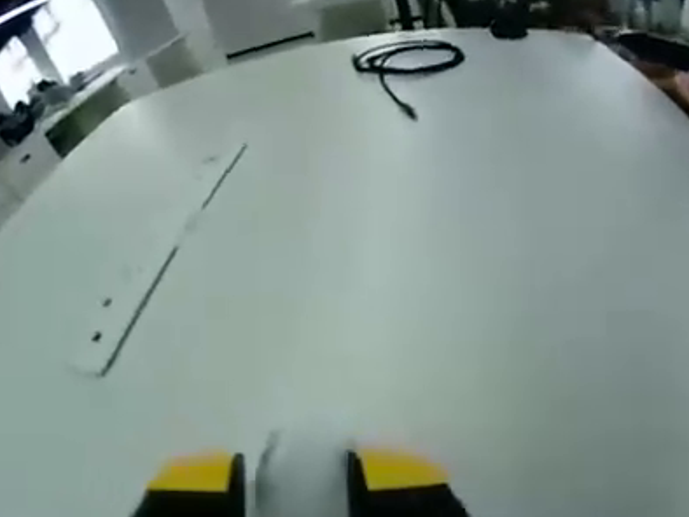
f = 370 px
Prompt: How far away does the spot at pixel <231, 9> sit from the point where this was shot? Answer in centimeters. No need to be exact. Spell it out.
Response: four hundred seven centimetres

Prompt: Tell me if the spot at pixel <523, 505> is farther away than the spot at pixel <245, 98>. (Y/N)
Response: N

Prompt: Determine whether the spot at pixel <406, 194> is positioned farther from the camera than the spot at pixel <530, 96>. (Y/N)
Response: N

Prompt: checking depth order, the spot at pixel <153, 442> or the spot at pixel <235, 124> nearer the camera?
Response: the spot at pixel <153, 442>

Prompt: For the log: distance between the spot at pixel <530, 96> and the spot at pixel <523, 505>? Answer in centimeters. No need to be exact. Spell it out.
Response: forty-one centimetres

